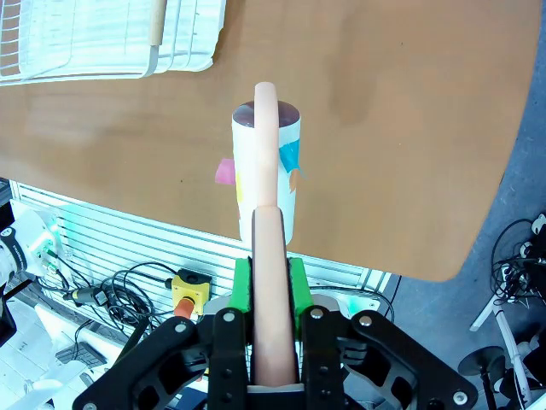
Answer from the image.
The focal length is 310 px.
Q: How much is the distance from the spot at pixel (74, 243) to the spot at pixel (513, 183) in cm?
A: 150.6
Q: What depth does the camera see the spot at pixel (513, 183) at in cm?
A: 98.0
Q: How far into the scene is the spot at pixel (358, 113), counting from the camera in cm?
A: 36.3
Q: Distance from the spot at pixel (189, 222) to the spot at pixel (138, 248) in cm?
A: 19.8
